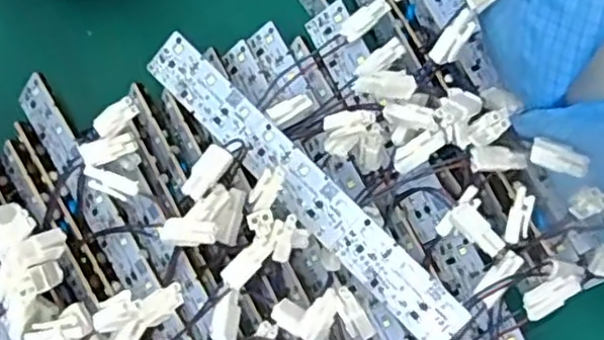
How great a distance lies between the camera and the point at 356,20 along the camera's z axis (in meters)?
0.338

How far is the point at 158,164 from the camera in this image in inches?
13.82

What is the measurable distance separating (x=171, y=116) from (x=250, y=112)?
0.050 metres

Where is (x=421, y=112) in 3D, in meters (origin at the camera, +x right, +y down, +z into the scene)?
(0.053, -0.025, 0.309)

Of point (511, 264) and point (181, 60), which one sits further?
point (181, 60)

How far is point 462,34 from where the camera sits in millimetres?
304

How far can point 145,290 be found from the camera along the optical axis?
1.061 feet

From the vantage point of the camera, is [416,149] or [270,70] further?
[270,70]

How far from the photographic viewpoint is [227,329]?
302 millimetres

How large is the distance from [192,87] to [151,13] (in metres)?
0.084

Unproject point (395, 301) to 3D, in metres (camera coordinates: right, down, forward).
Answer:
(0.041, 0.057, 0.304)

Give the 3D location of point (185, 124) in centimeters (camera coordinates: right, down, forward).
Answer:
(-5.8, -2.2, 35.1)

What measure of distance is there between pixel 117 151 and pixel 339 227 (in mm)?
104

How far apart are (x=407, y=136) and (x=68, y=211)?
6.49 inches

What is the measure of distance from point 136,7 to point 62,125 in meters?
0.092

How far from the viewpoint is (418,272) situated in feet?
0.992

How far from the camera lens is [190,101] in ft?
1.117

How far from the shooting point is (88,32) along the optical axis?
387 millimetres

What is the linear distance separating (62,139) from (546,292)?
236 mm

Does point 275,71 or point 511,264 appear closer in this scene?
point 511,264

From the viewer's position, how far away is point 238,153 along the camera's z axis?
0.329 meters
